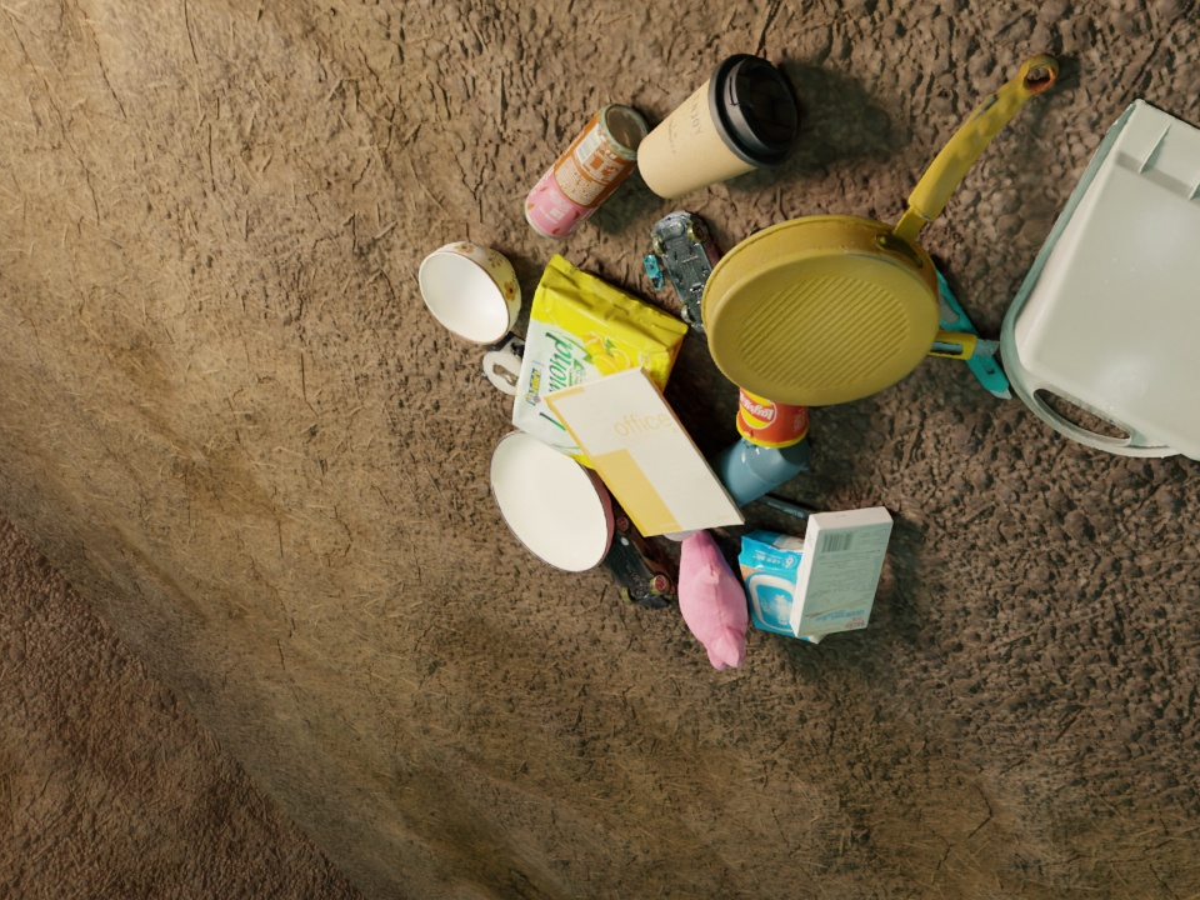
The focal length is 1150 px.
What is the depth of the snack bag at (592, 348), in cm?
121.1
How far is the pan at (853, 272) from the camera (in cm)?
91.0
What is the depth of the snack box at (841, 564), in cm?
121.0
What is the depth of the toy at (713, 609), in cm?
131.3
